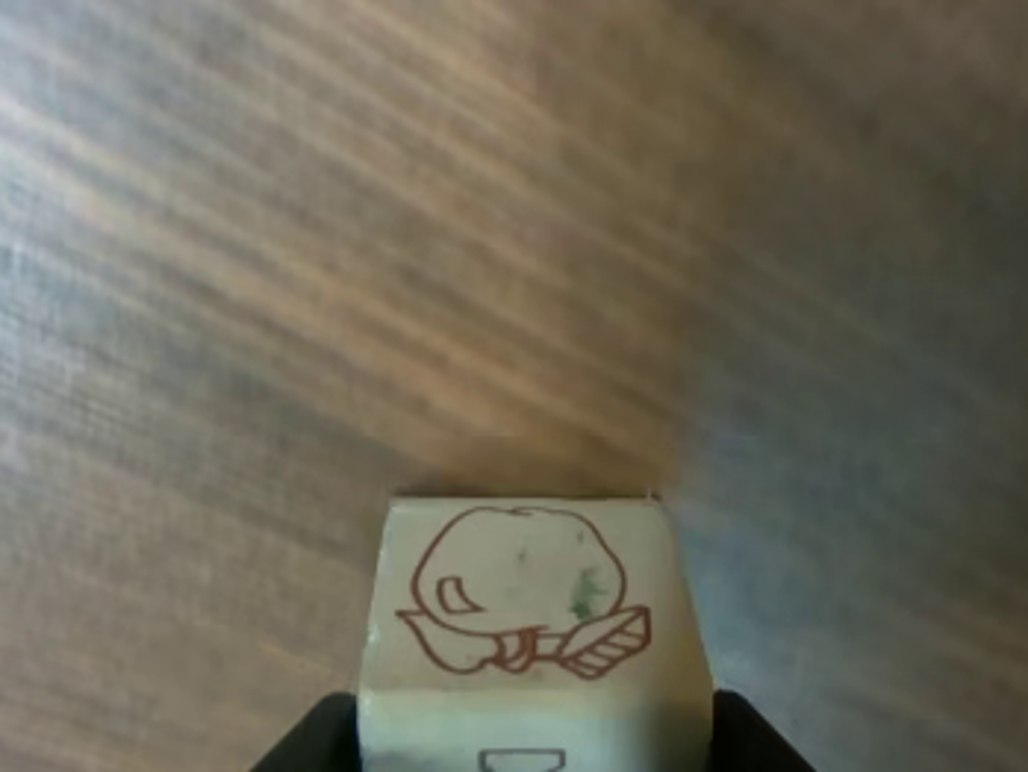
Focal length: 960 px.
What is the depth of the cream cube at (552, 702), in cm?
8.6
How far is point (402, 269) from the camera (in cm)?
9.2
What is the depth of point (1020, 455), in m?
0.10
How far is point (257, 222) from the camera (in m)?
0.09
